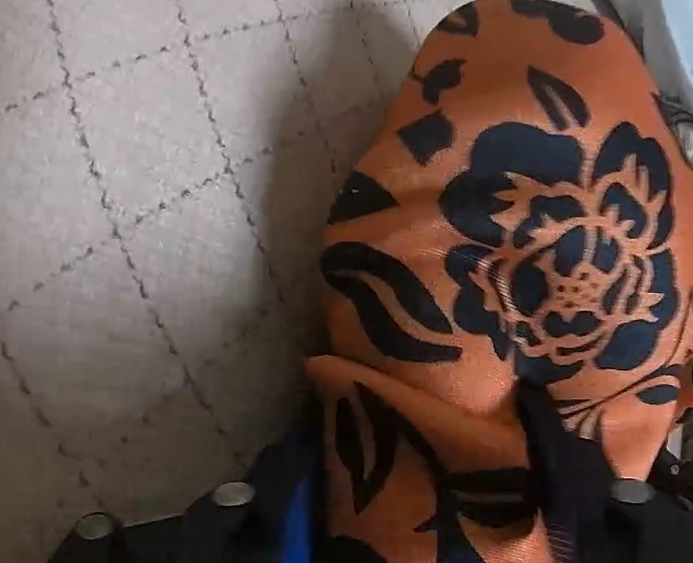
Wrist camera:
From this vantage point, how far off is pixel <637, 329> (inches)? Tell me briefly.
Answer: The z-distance from the camera to pixel <637, 329> is 4.0 in.
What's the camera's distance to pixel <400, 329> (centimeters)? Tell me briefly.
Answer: Pixel <400, 329> lies at roughly 10.1 cm from the camera.
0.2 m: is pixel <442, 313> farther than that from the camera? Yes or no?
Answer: no
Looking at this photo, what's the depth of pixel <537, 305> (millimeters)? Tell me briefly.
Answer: The z-distance from the camera to pixel <537, 305> is 102 mm.
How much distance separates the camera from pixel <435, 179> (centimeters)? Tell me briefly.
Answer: From the lens, pixel <435, 179> is about 10.3 cm away.
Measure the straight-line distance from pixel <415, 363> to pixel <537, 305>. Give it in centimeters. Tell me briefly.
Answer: The distance of pixel <415, 363> from pixel <537, 305> is about 3.0 cm.
